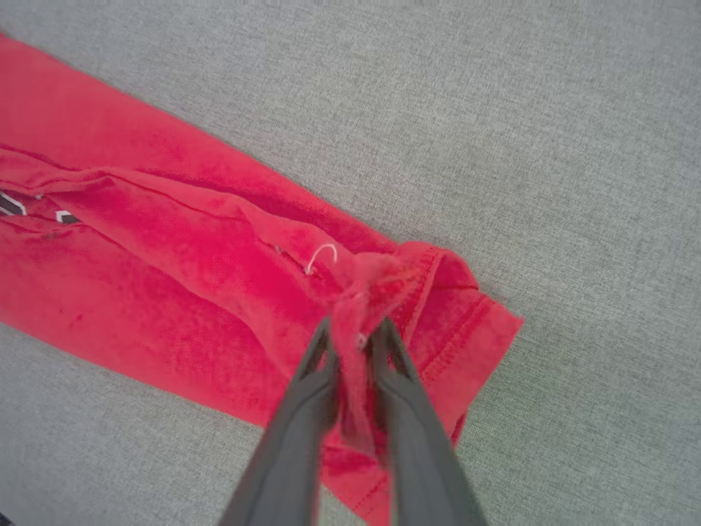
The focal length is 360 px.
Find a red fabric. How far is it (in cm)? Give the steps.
Location: (165, 287)
Opposite edges: (98, 363), (216, 139)
Apparent size = √((216 − 98)² + (363 − 139)²) = 253 px
Physical size ≈ 12.0 cm
Distance from the camera = focal length × physical size ÷ apparent size = 360 × 12.0 ÷ 253 = 17.1 cm
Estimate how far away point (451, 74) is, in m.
0.185
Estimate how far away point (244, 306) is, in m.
0.155
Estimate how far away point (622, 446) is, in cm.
14.8
